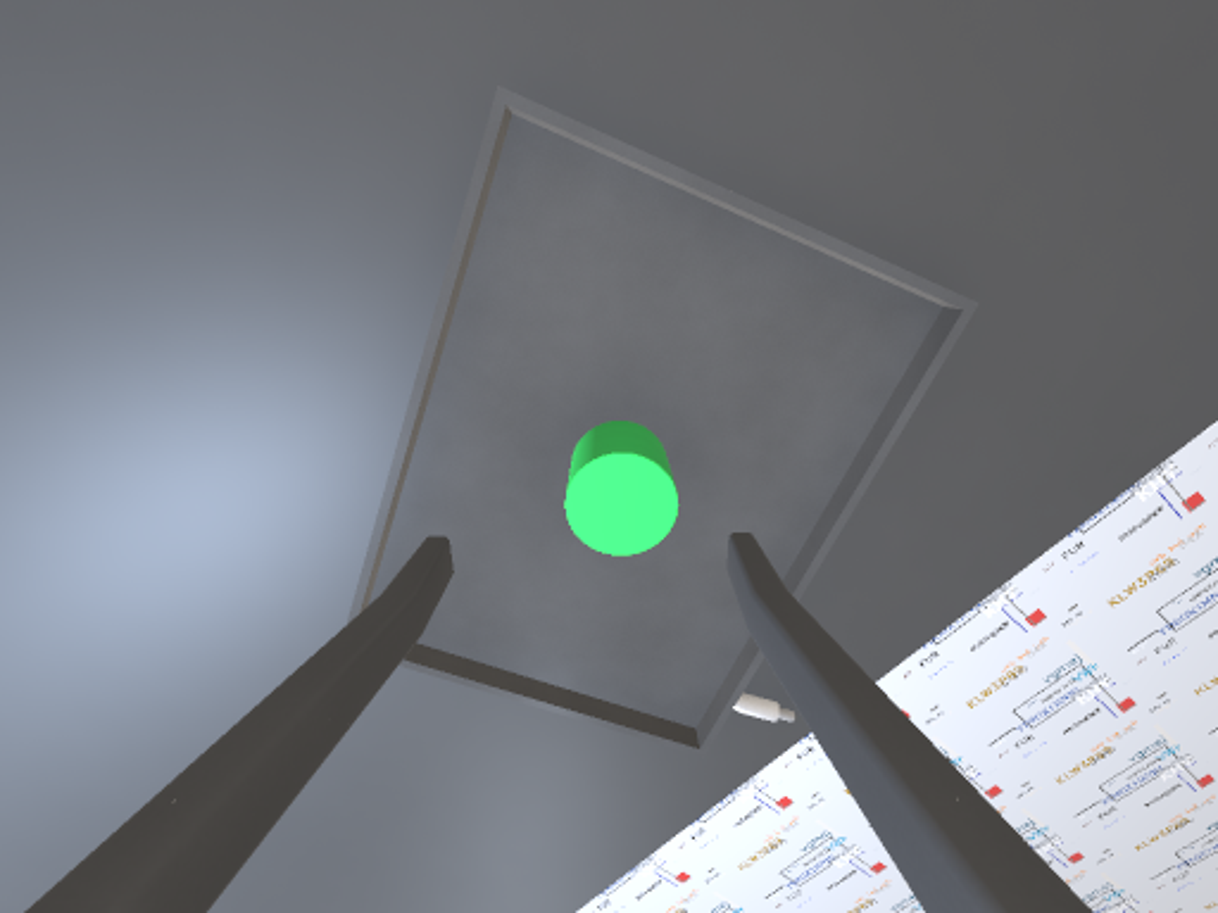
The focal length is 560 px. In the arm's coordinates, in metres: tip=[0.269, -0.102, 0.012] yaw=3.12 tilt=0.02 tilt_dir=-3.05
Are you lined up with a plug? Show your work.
Plug: pixel (762, 709)
Where the gripper would land: (594, 459)
Offset right in the picture ≈ 0.082 m
Offset up in the picture ≈ -0.154 m
Picture right, in the arm's axes = (cos(yaw), sin(yaw)) = (cos(3.12), sin(3.12)) = (-1.000, 0.022)
Picture up, in the arm's axes = (-sin(yaw), cos(yaw)) = (-0.022, -1.000)
Move = offset right × picture right + offset up × picture up = 0.082 × (-1.000, 0.022) + (-0.154) × (-0.022, -1.000) = (-0.079, 0.156) m
Target = tip + move = (0.269, -0.102) + (-0.079, 0.156) = (0.190, 0.054) m
Distance to move = √((-0.079)² + 0.156²) = 0.175 m
Lined up (within 0.02 m)? 0.175 ≥ 0.02, so no
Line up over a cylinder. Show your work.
Cylinder: pixel (622, 488)
Where the gripper would land: (594, 459)
Offset right in the picture ≈ 0.010 m
Offset up in the picture ≈ -0.012 m
Picture right, in the arm's axes = (cos(yaw), sin(yaw)) = (cos(3.12), sin(3.12)) = (-1.000, 0.022)
Picture up, in the arm's axes = (-sin(yaw), cos(yaw)) = (-0.022, -1.000)
Move = offset right × picture right + offset up × picture up = 0.010 × (-1.000, 0.022) + (-0.012) × (-0.022, -1.000) = (-0.010, 0.012) m
Target = tip + move = (0.269, -0.102) + (-0.010, 0.012) = (0.259, -0.090) m
Distance to move = √((-0.010)² + 0.012²) = 0.016 m
Already lined up (within 0.02 m)? 0.016 < 0.02, so yes
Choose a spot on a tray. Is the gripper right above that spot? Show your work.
Tray: pixel (664, 350)
Where the gripper would land: (594, 459)
Offset right in the picture ≈ 0.029 m
Offset up in the picture ≈ 0.032 m
Picture right, in the arm's axes = (cos(yaw), sin(yaw)) = (cos(3.12), sin(3.12)) = (-1.000, 0.022)
Picture up, in the arm's axes = (-sin(yaw), cos(yaw)) = (-0.022, -1.000)
Move = offset right × picture right + offset up × picture up = 0.029 × (-1.000, 0.022) + 0.032 × (-0.022, -1.000) = (-0.030, -0.031) m
Target = tip + move = (0.269, -0.102) + (-0.030, -0.031) = (0.239, -0.133) m
Distance to move = √((-0.030)² + (-0.031)²) = 0.043 m
Lined up (within 0.02 m)? 0.043 ≥ 0.02, so no
